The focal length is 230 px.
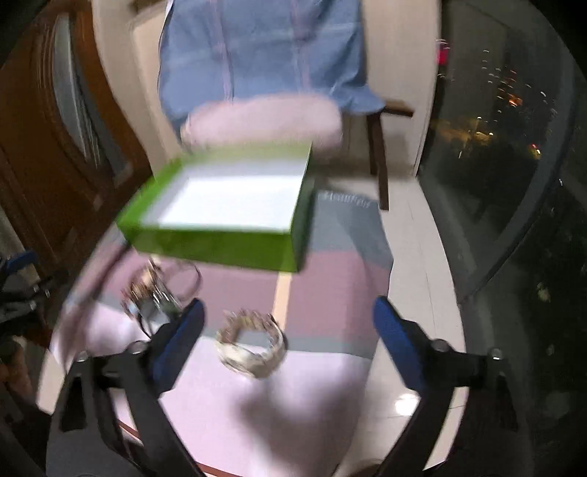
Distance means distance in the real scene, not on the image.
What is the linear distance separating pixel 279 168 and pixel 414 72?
899 mm

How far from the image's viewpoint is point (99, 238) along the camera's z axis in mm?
286

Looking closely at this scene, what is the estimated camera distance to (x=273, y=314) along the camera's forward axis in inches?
8.96

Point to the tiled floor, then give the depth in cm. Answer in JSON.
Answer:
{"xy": [415, 257], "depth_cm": 76.4}

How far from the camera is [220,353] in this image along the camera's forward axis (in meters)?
0.17

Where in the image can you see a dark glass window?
(514, 147)

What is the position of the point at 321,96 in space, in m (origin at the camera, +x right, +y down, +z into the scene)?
(0.094, -0.425, 0.579)

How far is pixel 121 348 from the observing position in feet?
0.65

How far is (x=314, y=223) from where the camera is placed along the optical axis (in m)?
0.31

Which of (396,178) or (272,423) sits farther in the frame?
(396,178)

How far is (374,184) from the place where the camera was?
42.88 inches

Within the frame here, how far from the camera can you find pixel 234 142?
39.4cm

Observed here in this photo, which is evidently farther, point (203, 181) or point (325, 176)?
point (325, 176)

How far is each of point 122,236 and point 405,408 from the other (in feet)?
2.50

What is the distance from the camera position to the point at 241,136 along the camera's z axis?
15.40 inches

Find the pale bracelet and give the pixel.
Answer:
(251, 345)

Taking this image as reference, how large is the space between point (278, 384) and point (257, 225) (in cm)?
21.5

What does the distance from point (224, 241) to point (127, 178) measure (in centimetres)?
27.1

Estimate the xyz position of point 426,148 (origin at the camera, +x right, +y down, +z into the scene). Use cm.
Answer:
(70.9, -46.9, 95.6)

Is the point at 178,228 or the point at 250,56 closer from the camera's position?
the point at 178,228
